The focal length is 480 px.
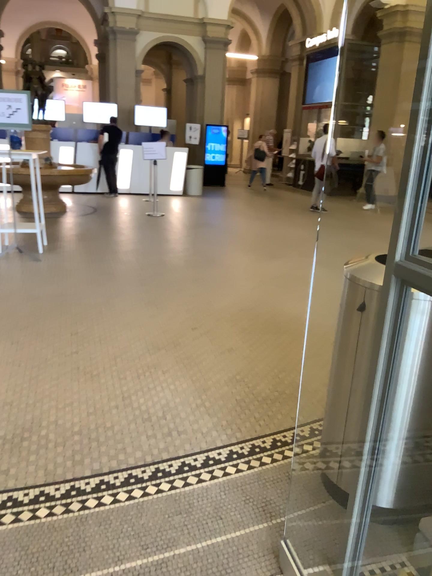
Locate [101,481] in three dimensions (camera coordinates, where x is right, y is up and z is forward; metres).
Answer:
(-0.50, -0.85, 2.08)

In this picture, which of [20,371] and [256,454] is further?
[20,371]

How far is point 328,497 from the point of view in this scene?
2066 millimetres

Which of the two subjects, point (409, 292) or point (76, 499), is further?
point (76, 499)

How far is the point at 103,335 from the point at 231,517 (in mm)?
1975

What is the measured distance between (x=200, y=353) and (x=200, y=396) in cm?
59

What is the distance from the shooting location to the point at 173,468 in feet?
7.18

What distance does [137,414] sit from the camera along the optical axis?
260cm

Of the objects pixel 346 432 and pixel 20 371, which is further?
pixel 20 371

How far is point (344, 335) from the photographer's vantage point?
1958 mm

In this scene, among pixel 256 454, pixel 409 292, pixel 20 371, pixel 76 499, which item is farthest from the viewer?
pixel 20 371

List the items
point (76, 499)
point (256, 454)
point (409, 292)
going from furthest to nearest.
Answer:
point (256, 454), point (76, 499), point (409, 292)

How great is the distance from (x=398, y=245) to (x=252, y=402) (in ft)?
5.59

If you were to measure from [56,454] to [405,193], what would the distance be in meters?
1.89

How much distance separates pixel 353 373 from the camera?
6.13ft

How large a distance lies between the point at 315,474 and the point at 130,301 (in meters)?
2.54

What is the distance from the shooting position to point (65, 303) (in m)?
4.16

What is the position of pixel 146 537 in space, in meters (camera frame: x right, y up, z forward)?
(-0.26, -0.94, 1.80)

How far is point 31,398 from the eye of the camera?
270 cm

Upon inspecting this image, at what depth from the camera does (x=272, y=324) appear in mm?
3971

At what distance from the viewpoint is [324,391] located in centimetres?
286

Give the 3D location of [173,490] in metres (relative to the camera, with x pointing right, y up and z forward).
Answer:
(-0.19, -0.88, 2.06)

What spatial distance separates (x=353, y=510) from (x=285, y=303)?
9.75 feet
